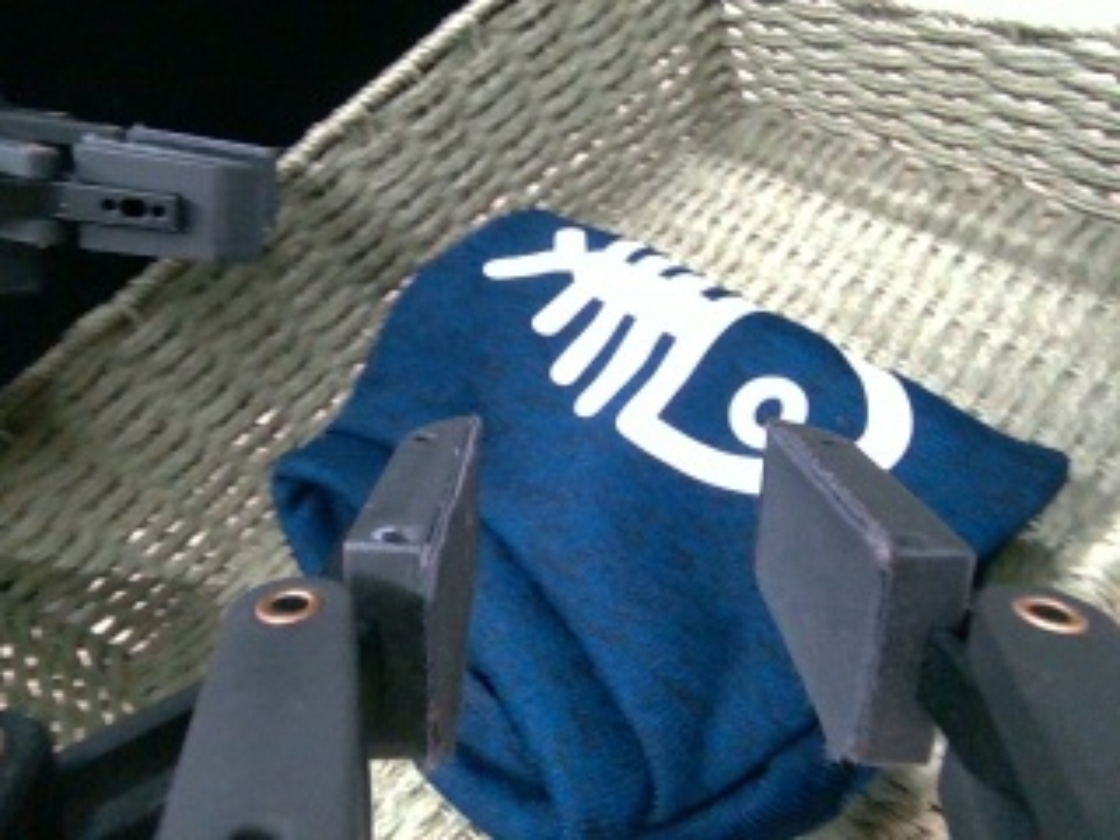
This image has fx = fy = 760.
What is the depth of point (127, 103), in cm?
33.7
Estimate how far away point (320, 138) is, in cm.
26.3
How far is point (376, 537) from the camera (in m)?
0.07
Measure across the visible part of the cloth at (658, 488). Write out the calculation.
Real size ~ 15.6 cm
Endpoints: (452, 799), (775, 315)
Size in the image = sqrt((775 - 452)**2 + (799 - 315)**2) = 582 px
